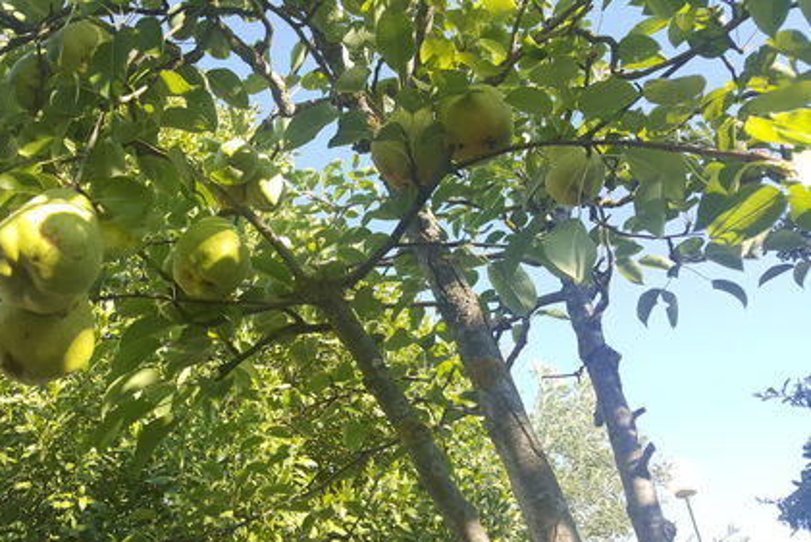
camera range to the green leaf near <748, 215>:
79.1 centimeters
